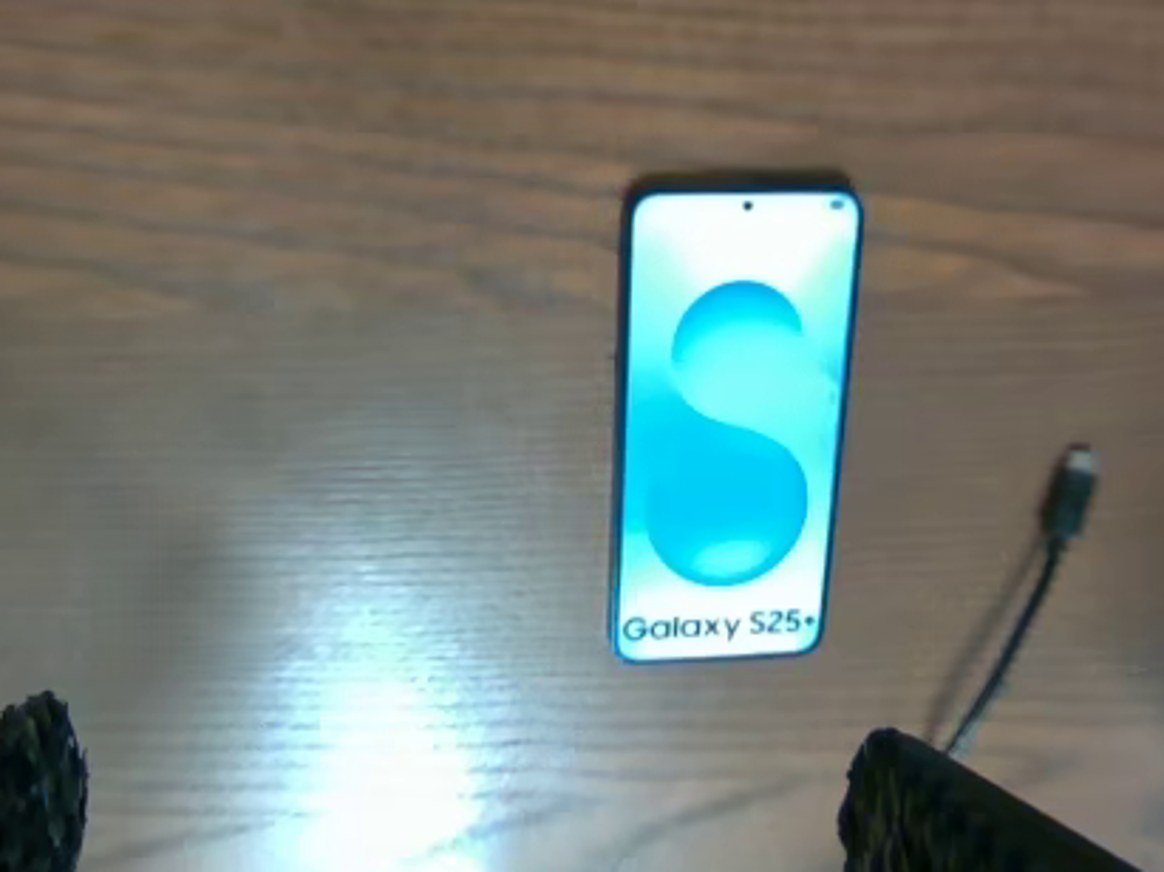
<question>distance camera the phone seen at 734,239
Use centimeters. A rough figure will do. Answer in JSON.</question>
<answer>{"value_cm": 28}</answer>
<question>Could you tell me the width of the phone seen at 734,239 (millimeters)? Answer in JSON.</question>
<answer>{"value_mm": 74}</answer>
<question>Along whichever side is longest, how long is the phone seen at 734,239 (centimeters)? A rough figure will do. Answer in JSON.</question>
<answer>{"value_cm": 16}</answer>
